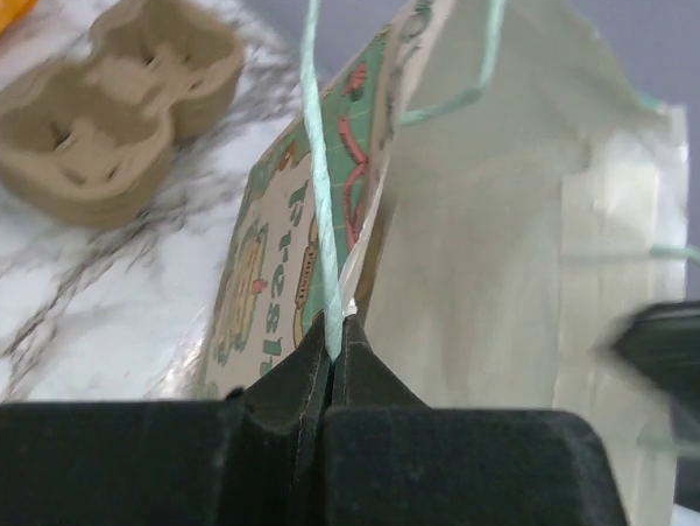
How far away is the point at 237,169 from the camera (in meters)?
0.448

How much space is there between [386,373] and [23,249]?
36.6cm

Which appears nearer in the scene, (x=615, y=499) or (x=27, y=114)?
(x=615, y=499)

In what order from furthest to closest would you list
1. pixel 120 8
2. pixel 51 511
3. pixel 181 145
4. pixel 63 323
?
1. pixel 181 145
2. pixel 120 8
3. pixel 63 323
4. pixel 51 511

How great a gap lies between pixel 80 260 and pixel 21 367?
8.8 cm

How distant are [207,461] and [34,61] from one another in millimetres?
511

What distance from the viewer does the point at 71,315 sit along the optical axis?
13.57 inches

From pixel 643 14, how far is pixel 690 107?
0.286 feet

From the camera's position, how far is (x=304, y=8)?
54.9cm

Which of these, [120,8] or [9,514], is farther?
[120,8]

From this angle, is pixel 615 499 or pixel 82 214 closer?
pixel 615 499

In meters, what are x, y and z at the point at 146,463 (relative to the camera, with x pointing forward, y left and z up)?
(0.031, 0.014, -0.014)

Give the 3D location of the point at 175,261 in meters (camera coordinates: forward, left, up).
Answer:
(0.390, 0.149, 0.001)

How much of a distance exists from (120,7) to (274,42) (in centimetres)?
20.1

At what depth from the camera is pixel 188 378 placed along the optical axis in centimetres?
35.7

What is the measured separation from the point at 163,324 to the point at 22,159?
150mm

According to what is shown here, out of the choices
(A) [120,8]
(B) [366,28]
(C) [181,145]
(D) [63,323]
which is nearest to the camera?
(D) [63,323]

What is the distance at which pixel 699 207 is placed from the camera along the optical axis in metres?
0.418

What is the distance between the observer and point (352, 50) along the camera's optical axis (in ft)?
1.786

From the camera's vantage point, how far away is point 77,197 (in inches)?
11.70

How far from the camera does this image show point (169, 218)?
1.323ft

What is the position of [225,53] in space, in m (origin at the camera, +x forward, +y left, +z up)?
(0.402, 0.109, 0.184)

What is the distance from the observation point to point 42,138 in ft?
1.081
